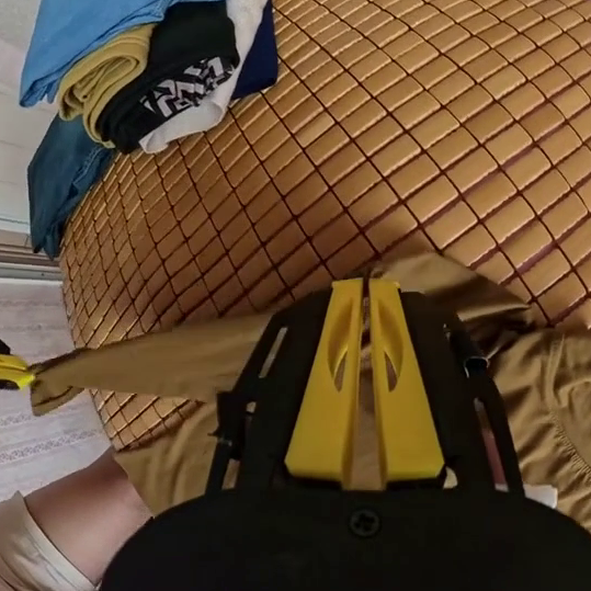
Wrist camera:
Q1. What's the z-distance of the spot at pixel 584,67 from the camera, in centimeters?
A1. 13.4

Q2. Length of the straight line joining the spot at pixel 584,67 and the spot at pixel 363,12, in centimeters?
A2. 22.3

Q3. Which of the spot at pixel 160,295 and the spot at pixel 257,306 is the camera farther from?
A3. spot at pixel 160,295

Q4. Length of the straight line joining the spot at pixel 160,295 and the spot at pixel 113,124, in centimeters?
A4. 19.2

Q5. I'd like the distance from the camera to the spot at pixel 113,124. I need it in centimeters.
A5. 27.6

